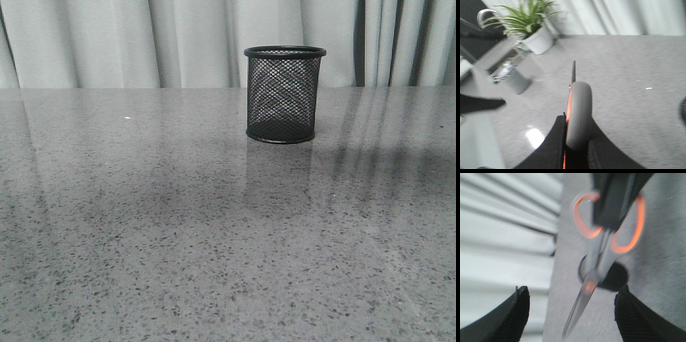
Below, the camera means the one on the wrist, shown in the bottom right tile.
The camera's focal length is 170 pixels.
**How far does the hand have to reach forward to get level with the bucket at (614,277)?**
27.3 centimeters

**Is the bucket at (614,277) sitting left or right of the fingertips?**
right

